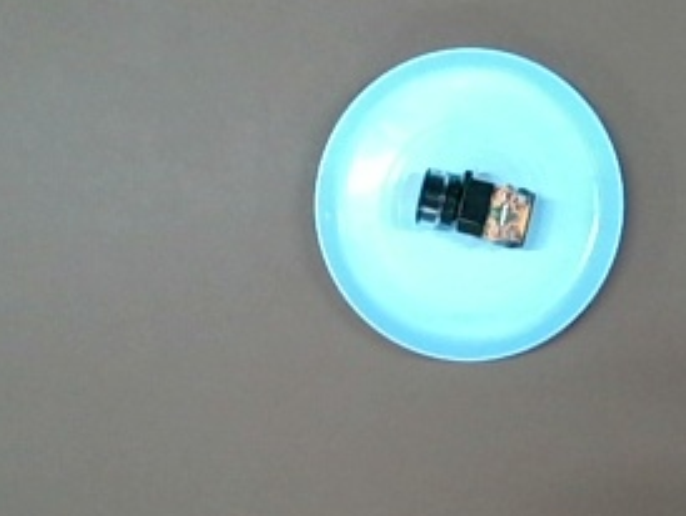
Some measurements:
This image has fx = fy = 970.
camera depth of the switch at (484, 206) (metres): 0.575
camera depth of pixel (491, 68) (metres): 0.588
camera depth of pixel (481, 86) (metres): 0.593
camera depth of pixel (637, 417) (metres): 0.590
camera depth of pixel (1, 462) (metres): 0.656
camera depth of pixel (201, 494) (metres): 0.635
